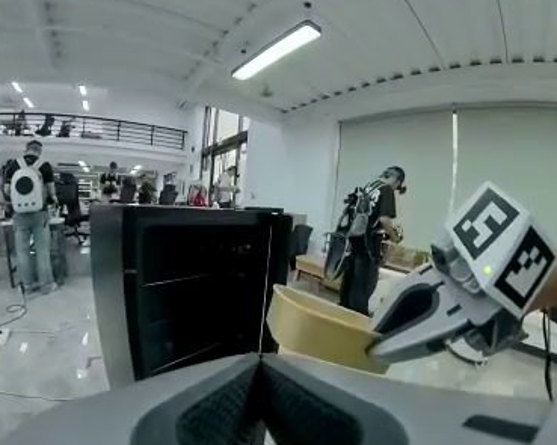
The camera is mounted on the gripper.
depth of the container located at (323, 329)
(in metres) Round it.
0.2 m

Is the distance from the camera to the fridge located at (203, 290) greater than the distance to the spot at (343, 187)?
no

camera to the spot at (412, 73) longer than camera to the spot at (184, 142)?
no

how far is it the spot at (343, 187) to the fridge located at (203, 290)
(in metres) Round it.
3.4 m

